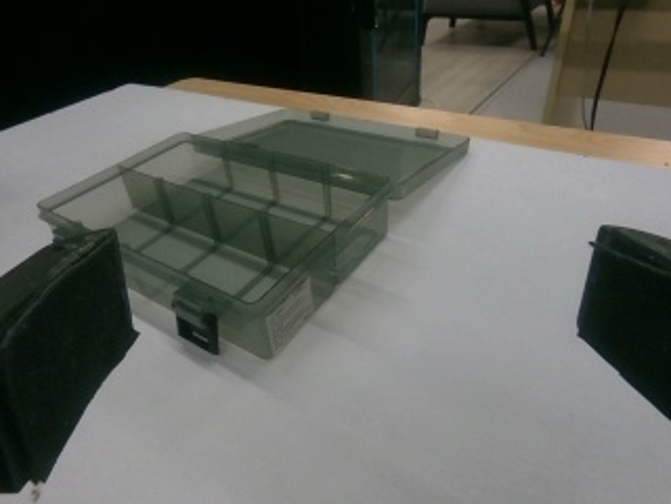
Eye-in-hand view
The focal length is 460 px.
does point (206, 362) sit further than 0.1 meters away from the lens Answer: yes
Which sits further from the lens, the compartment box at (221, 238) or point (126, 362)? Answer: the compartment box at (221, 238)
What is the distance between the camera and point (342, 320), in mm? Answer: around 248 millimeters
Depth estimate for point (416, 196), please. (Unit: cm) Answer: around 34.4 centimeters
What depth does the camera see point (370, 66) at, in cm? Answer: around 164.3 centimeters
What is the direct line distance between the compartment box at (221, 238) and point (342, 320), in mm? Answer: around 111 millimeters
